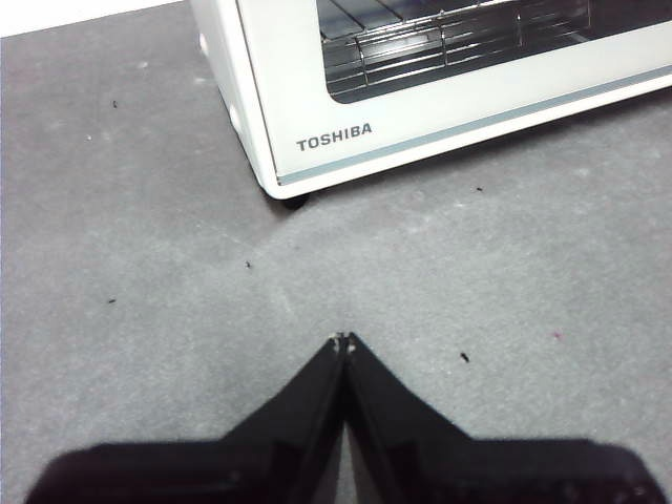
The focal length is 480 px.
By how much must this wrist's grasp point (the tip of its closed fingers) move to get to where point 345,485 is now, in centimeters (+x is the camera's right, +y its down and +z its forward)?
(0.0, 5.5, 5.0)

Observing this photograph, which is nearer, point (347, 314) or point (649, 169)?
point (347, 314)

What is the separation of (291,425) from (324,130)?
181 mm

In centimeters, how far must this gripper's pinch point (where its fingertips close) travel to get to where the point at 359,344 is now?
0.7

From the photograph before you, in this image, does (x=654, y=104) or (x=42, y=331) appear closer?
(x=42, y=331)

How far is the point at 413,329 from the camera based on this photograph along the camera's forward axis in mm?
219

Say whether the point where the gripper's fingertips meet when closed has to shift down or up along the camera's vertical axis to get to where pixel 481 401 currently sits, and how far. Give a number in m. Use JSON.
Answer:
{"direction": "down", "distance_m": 0.030}

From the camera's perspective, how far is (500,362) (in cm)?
20.3

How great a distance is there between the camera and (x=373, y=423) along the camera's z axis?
0.083 metres

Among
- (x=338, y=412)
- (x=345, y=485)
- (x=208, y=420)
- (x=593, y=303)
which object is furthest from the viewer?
(x=593, y=303)

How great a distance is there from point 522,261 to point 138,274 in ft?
0.665

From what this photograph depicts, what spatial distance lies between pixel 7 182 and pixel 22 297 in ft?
0.415

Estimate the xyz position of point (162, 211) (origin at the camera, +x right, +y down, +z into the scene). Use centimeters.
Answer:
(-11.3, -2.6, 29.6)

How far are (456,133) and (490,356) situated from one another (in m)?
0.126

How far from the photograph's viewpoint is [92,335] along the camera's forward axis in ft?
0.762

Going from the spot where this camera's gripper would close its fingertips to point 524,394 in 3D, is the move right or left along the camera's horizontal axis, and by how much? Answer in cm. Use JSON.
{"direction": "right", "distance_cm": 7.1}

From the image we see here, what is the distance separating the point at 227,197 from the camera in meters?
0.301

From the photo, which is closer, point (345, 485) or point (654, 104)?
point (345, 485)

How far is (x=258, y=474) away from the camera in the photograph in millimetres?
52

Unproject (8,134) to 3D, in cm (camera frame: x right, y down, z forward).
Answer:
(-27.0, -9.5, 38.5)

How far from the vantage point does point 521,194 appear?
279 mm

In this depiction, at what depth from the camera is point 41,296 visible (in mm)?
254

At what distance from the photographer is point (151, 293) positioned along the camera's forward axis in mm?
248

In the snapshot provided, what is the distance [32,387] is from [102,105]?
0.905 ft

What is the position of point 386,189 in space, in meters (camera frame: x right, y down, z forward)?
(0.026, -0.039, 0.293)

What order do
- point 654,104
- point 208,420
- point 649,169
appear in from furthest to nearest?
point 654,104 > point 649,169 > point 208,420

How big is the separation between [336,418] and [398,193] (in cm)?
20.2
